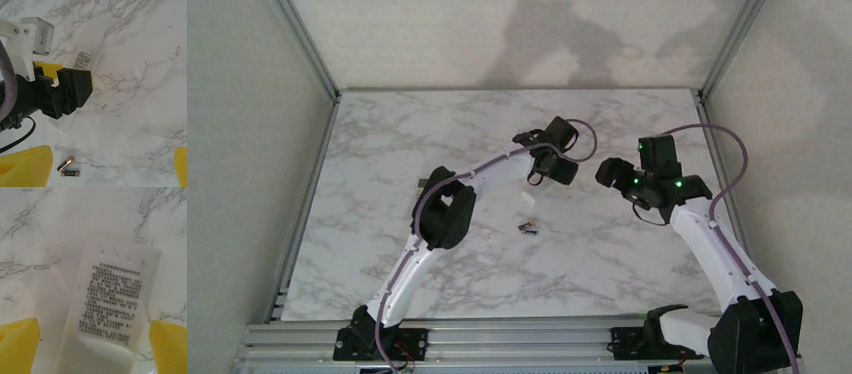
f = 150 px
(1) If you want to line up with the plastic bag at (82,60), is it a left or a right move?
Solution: left
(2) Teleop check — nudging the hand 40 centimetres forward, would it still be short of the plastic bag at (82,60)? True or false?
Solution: false
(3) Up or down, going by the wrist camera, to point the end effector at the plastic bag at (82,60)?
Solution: up
